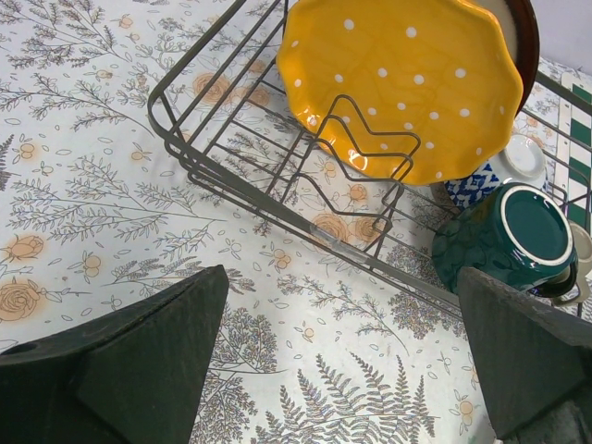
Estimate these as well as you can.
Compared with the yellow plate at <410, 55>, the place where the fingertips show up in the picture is lower.
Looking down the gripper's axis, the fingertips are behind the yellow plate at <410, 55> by 204 mm.
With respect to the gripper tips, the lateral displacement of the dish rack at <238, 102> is 104 mm left.
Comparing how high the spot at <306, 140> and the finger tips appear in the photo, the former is higher.
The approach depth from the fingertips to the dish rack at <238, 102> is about 265 mm.
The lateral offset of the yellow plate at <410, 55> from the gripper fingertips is 50 mm right.
